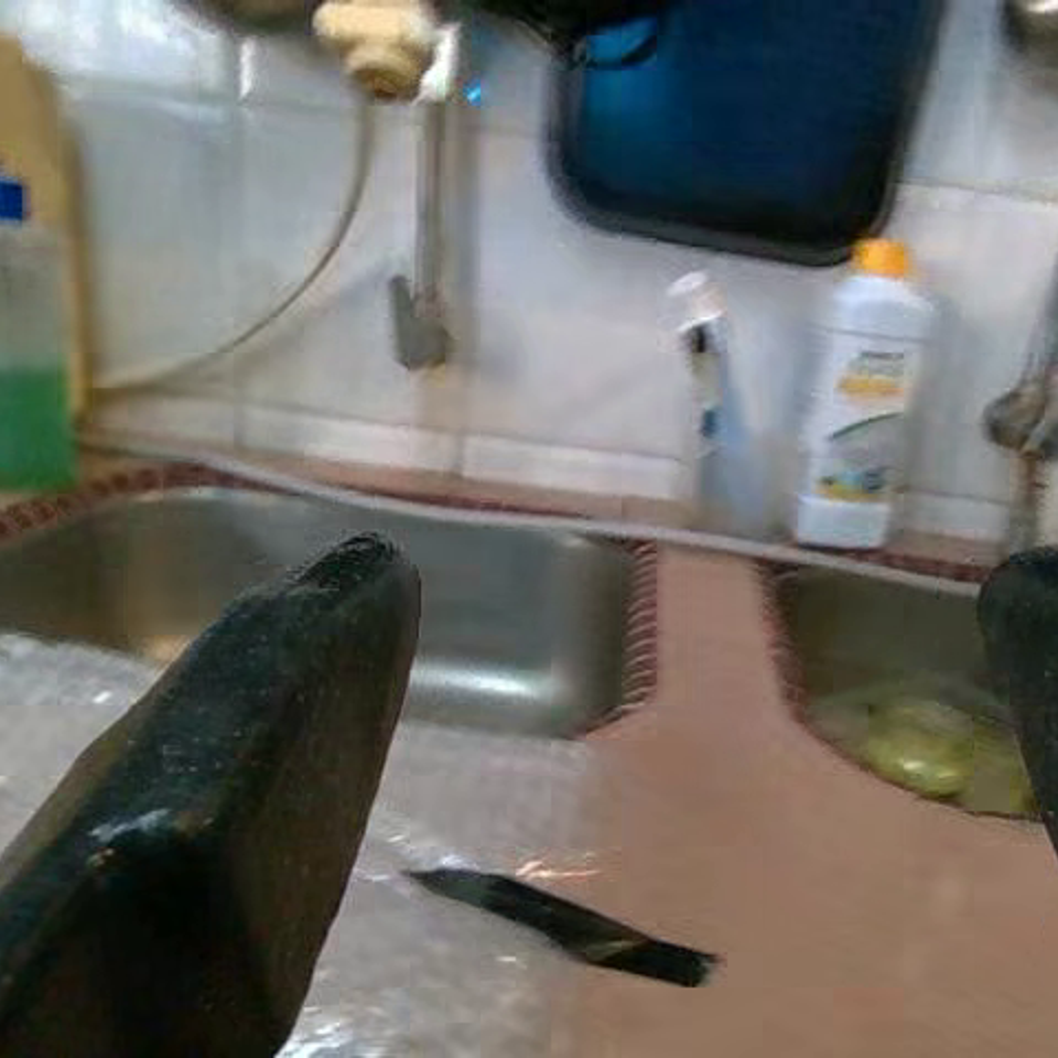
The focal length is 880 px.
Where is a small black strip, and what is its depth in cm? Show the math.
Location: (558, 929)
Endpoints: (420, 868), (705, 981)
Apparent size = √((705 - 420)² + (981 - 868)²) = 307 px
Real size ≈ 9.1 cm
Distance = focal length · real size / apparent size = 880 · 9.1 / 307 = 26.1 cm
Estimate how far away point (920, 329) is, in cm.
62.1
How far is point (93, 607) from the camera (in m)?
0.618
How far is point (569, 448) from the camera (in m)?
0.736
